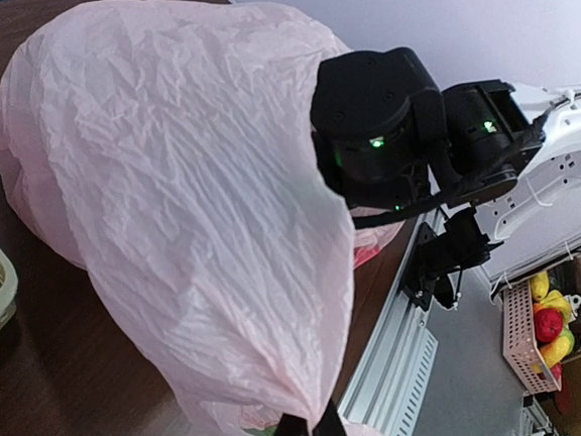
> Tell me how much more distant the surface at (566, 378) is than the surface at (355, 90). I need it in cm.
164.7 centimetres
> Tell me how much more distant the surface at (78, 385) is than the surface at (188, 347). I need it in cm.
12.4 centimetres
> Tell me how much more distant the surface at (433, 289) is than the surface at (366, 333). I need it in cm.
12.6 centimetres
